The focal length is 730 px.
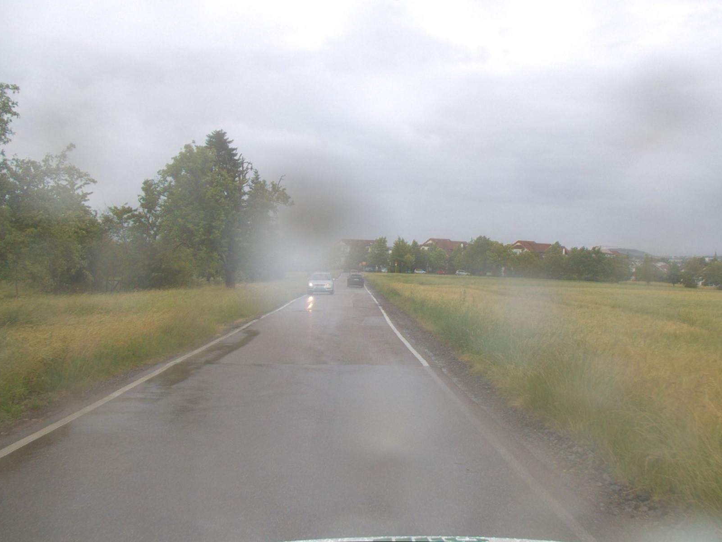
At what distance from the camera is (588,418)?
7.02 metres

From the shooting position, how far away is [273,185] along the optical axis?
45859 millimetres

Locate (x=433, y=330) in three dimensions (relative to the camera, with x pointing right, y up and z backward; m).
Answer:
(1.90, -1.48, -19.02)

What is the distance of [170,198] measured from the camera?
47.0m

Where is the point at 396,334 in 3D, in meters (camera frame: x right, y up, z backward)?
(0.89, -1.53, -18.26)

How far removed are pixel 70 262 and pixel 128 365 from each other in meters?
5.57

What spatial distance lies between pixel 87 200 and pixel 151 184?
36.9ft

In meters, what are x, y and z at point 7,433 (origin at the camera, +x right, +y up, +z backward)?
(-3.39, -1.49, -7.18)

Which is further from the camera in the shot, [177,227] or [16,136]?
[177,227]

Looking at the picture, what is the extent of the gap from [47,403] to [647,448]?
6619 millimetres

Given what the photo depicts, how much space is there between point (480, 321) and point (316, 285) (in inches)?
1424

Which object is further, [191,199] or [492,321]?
[191,199]

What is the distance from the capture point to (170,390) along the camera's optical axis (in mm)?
9767

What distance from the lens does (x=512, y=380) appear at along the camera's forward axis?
8.53m

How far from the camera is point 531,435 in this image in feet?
24.5

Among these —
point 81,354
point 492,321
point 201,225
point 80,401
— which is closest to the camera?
point 80,401

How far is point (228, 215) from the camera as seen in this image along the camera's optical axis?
44855 mm

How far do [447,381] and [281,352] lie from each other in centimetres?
457

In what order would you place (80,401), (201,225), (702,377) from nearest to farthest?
(702,377) < (80,401) < (201,225)

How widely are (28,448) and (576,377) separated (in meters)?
5.35

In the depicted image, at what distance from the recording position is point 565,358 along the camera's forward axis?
8.55 metres

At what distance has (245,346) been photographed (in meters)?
15.7

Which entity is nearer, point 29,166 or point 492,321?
point 492,321
